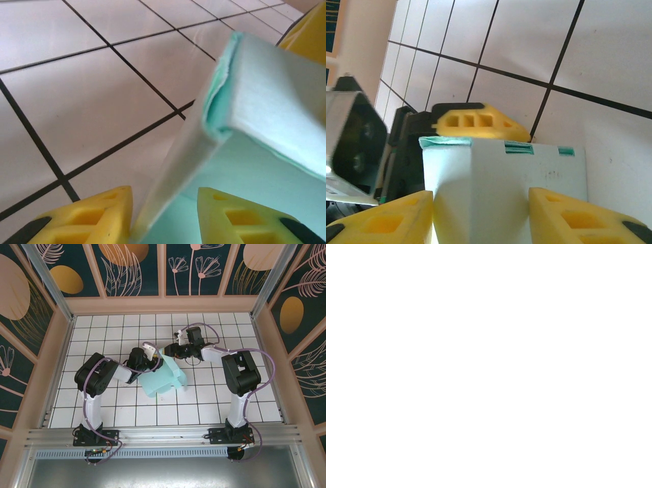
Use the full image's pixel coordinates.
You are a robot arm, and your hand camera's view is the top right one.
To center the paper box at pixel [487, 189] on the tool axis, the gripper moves 0.1 in right and 0.5 in up.
